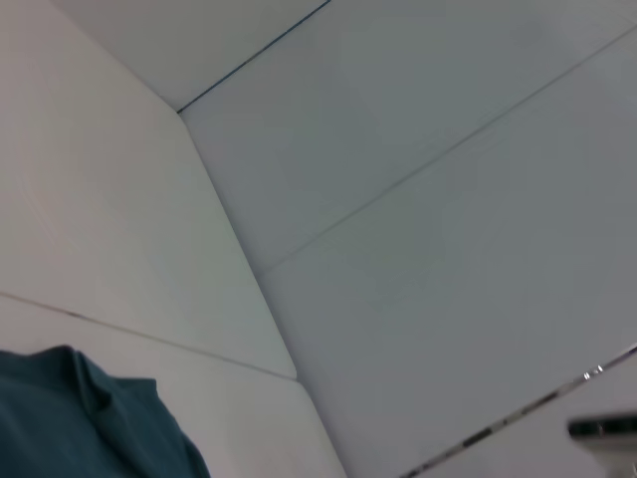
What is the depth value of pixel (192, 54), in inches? 42.4 in.
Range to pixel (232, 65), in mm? 1133 mm.
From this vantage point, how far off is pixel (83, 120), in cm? 75.4 cm.
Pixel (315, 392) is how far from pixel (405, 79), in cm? 52.5 cm.
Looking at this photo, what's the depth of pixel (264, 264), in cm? 101.3 cm.
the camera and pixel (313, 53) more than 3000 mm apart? No.
